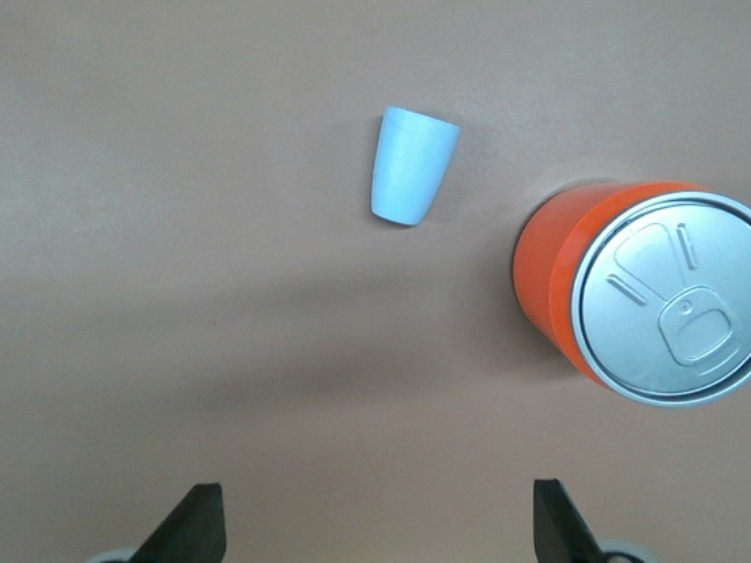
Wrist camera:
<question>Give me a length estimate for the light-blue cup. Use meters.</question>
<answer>0.112 m</answer>
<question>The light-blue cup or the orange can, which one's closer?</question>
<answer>The orange can</answer>
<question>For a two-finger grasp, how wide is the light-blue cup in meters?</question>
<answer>0.070 m</answer>
